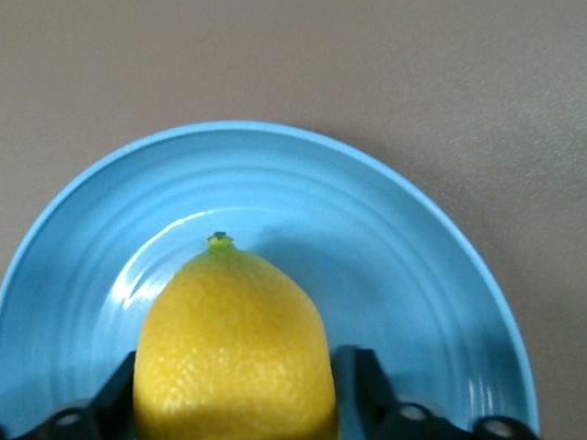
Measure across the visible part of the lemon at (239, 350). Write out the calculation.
True size: about 5.5 cm
Endpoints: (137, 350), (327, 350)
Size in the image = 327 - 137 = 190 px
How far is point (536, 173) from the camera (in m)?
0.143
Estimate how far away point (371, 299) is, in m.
0.149
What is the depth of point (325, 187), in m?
0.146
